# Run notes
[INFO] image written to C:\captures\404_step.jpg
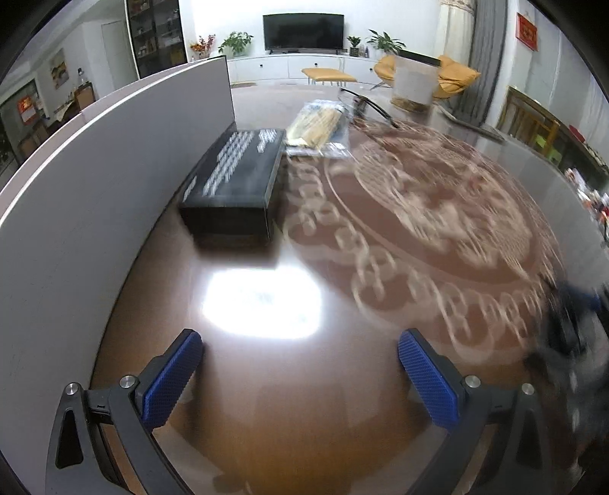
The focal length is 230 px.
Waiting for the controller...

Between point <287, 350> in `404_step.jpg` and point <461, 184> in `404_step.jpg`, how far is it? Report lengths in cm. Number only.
24
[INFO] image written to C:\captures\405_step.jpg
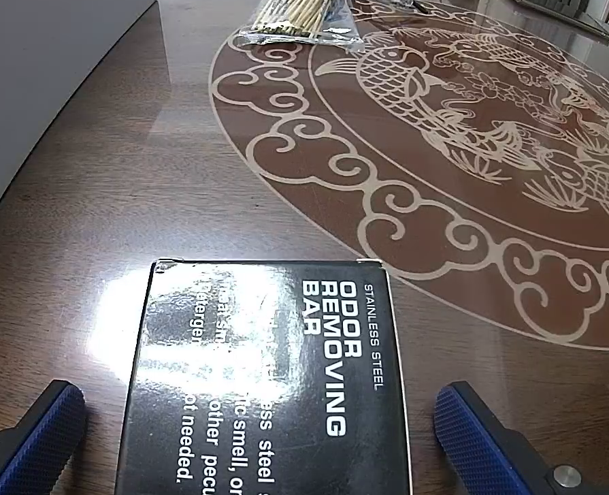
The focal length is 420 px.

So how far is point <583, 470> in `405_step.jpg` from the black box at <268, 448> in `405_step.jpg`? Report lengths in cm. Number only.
11
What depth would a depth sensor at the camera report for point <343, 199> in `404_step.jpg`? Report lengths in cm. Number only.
17
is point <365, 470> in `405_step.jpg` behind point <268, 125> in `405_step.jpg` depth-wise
Nope
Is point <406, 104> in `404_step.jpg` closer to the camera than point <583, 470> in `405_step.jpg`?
Nope
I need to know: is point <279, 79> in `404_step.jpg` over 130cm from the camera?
Yep
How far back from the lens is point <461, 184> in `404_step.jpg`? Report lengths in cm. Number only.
20
